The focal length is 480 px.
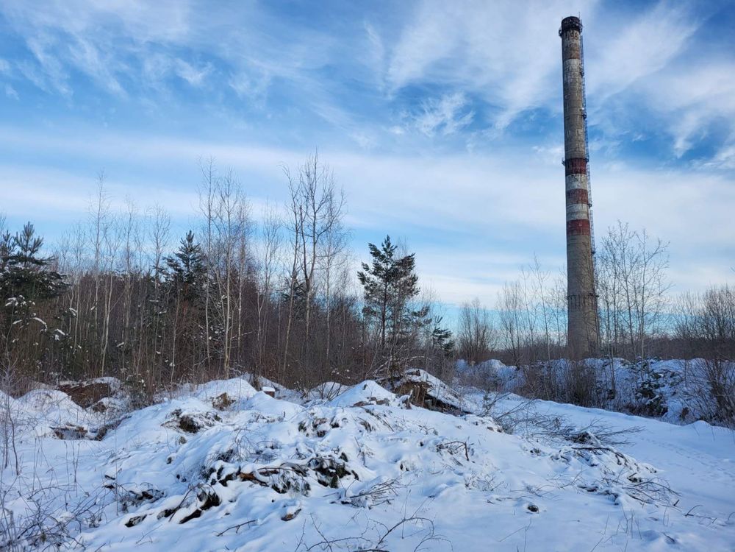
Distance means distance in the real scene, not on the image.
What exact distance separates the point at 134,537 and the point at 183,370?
1319cm

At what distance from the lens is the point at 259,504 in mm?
4246

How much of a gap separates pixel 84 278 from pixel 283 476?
1121 inches

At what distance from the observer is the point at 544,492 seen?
527 cm

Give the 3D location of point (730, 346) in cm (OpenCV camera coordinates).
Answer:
(1110, 215, 1484)

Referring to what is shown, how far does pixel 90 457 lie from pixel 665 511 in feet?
21.6

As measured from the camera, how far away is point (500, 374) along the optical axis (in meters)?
26.0

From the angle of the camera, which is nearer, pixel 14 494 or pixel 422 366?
pixel 14 494

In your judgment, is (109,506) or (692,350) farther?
(692,350)

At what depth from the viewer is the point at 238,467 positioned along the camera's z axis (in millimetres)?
4652

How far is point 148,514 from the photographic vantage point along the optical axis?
4.11 metres

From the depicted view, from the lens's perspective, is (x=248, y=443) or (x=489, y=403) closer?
(x=248, y=443)

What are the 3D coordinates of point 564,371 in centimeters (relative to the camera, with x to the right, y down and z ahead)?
(773, 373, 1898)

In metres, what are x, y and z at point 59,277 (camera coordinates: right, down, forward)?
(-12.45, 0.07, 19.61)

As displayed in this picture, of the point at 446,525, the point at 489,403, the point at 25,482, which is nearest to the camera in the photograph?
the point at 446,525

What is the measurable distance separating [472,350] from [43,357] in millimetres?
26361

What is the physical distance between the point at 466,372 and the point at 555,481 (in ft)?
51.3

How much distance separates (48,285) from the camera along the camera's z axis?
1814cm

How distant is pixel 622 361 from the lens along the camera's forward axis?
20391 millimetres

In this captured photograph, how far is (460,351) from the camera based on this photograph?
115 ft

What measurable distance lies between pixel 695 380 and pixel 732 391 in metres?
2.45

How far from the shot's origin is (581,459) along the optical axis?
6.85 m

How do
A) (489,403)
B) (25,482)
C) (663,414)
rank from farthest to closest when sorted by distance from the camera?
(663,414), (489,403), (25,482)
